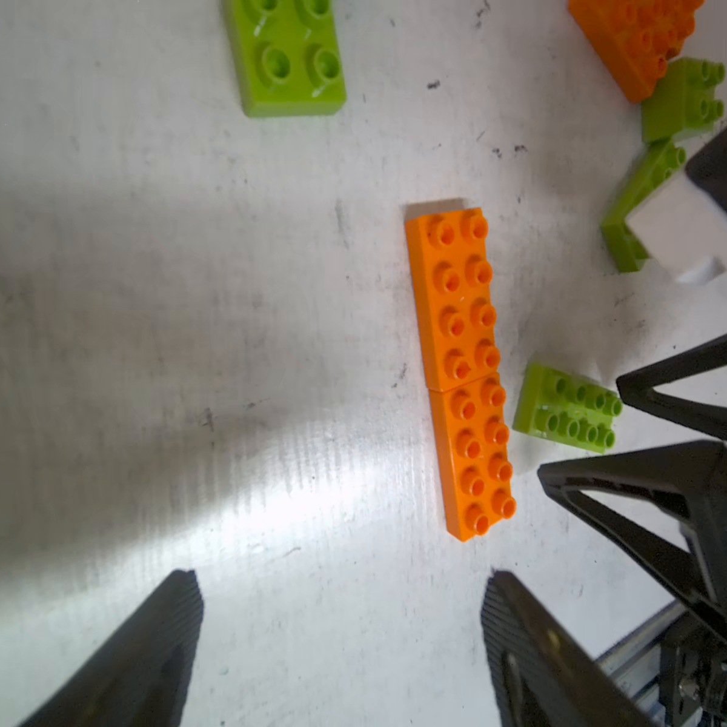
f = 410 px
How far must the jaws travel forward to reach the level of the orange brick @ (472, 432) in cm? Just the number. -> 7.6
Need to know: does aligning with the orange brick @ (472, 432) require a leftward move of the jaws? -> Nope
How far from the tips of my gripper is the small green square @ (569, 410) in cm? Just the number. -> 15.1
